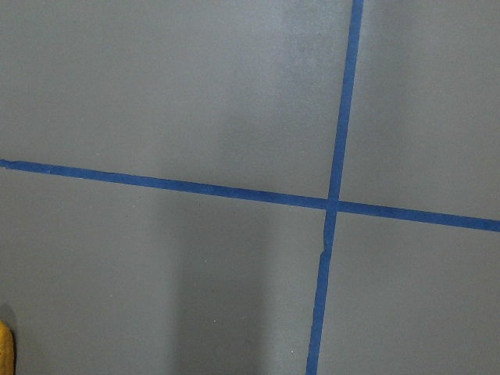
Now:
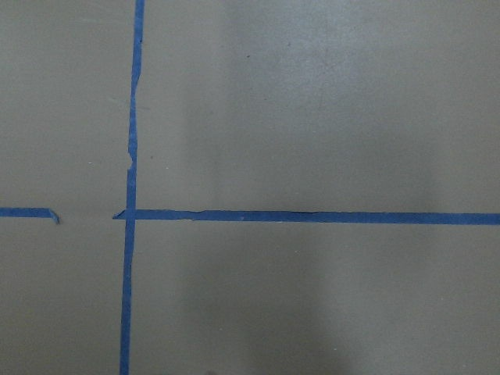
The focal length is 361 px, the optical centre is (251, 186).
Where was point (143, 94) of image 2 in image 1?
out of view
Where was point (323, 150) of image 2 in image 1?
[126, 117]
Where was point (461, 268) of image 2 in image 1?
[226, 236]
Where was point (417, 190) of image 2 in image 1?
[200, 163]
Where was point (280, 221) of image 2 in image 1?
[81, 177]
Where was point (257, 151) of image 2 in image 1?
[70, 112]
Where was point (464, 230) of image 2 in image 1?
[233, 203]
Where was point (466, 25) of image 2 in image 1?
[265, 18]
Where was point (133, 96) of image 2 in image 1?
out of view
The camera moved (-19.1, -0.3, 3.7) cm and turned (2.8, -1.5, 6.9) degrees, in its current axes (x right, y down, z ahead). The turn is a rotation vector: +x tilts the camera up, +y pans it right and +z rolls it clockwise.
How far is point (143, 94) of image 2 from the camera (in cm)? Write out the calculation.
Match in image 1: out of view, so can't triangulate
Depth ≈ 36.7 cm
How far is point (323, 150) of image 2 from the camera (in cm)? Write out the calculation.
Match in image 1: (126, 117)
Lens distortion: small
Corrected for the turn = (126, 117) rotated by (-2.8, 1.5, -6.9) degrees = (131, 150)
Disparity in x = 131 - 323 = -192 px
Pixels from centre = 131 - 251 = -120 px
Depth = (focal length × move right - pixels from centre × move ahead) / disparity = (361 × (-19.1) - (-120) × 3.7) / (-192) = (-6895.1 - (-444)) / (-192) = -6451.1 / (-192) = 33.6 cm
